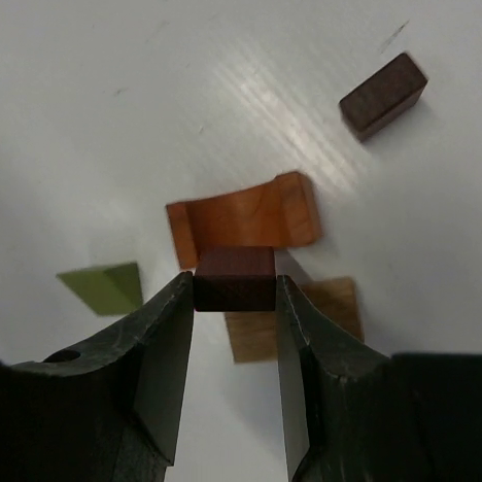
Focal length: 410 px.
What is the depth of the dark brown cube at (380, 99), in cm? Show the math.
Physical size ~ 3.0 cm
Opposite edges: (349, 124), (419, 69)
Apparent size = sqrt((419 - 349)**2 + (124 - 69)**2) = 89 px
Depth = focal length * physical size / apparent size = 410 * 3.0 / 89 = 13.8 cm
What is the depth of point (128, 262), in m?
0.209
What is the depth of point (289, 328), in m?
0.095
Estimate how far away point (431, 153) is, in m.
0.167
